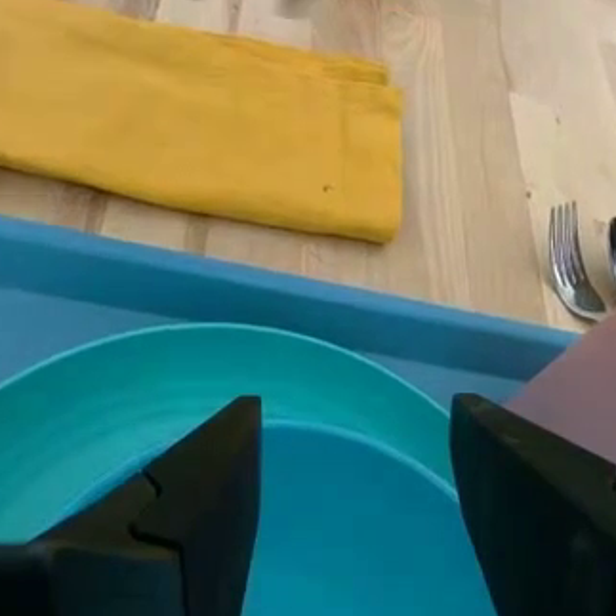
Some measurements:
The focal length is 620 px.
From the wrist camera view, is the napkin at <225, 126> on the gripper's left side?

Yes

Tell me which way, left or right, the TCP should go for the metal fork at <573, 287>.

Right

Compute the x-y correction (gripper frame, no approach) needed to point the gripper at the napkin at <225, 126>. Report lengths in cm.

4.7 centimetres left; 3.3 centimetres up

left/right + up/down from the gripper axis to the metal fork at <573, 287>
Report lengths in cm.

14.6 centimetres right; 5.4 centimetres down

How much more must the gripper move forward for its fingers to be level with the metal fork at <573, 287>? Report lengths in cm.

23.5 centimetres

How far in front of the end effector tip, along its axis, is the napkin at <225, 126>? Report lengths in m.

0.238 metres

